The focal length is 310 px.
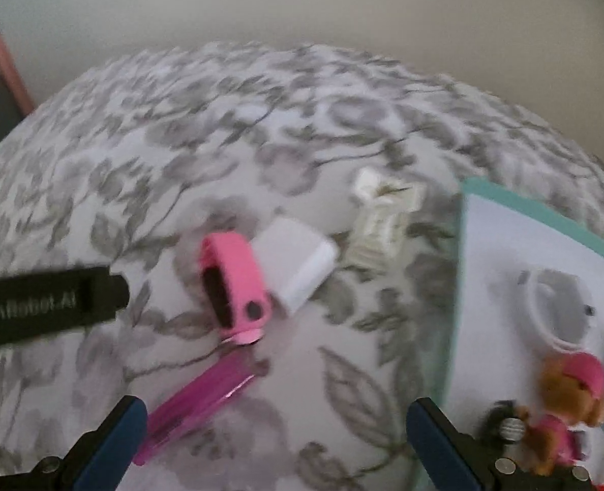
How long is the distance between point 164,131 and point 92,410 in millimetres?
257

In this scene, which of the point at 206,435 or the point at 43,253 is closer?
the point at 206,435

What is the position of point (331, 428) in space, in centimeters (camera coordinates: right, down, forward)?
(1.6, 8.7, 13.3)

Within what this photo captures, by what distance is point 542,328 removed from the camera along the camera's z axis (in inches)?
5.30

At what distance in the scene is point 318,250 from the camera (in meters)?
0.162

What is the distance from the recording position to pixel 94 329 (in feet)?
0.544

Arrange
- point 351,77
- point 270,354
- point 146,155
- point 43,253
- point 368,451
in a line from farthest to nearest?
point 351,77, point 146,155, point 43,253, point 270,354, point 368,451

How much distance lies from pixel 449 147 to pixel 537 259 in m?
0.126

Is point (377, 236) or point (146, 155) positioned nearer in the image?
point (377, 236)

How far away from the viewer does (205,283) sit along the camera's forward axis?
167 mm

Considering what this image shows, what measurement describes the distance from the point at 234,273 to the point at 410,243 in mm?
119

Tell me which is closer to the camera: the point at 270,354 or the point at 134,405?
the point at 134,405

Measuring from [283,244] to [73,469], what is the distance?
0.135 meters

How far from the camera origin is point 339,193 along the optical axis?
0.222 metres

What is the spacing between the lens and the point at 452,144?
0.254 meters

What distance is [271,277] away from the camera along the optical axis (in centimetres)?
15.2

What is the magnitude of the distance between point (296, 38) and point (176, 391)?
0.536 metres

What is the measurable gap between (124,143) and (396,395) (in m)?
0.336

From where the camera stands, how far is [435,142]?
0.851ft

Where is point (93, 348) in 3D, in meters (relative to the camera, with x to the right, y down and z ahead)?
(-0.132, 0.060, 0.158)

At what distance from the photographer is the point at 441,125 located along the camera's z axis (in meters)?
0.255

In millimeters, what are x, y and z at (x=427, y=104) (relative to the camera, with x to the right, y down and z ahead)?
(139, -162, 304)

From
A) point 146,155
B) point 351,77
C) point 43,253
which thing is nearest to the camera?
point 43,253
